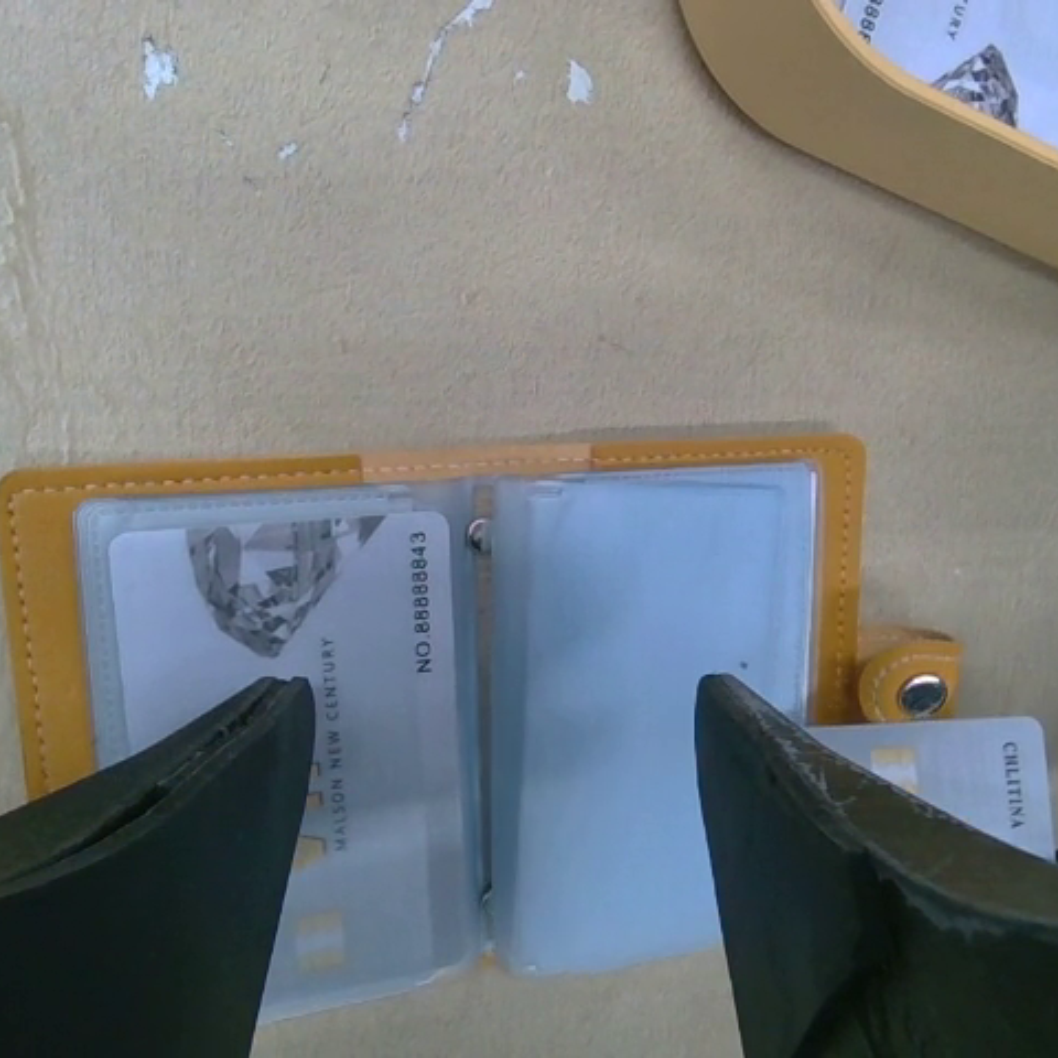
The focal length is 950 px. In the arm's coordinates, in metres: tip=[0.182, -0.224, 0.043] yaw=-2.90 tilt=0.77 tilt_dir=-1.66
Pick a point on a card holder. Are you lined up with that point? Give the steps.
Card holder: pixel (505, 594)
Where the gripper would land if it went straight down: (470, 667)
Error right in the picture ≈ 0.006 m
Error up in the picture ≈ 0.013 m
Picture right, in the arm's axes = (cos(yaw), sin(yaw)) = (cos(-2.90), sin(-2.90)) = (-0.971, -0.239)
Picture up, in the arm's axes = (-sin(yaw), cos(yaw)) = (0.239, -0.971)
Move = error right × picture right + error up × picture up = 0.006 × (-0.971, -0.239) + 0.013 × (0.239, -0.971) = (-0.003, -0.014) m
New position = tip + move = (0.182, -0.224) + (-0.003, -0.014) = (0.179, -0.238) m
Length of the move = √((-0.003)² + (-0.014)²) = 0.014 m
Lined up (within 0.02 m)? 0.014 < 0.02, so yes
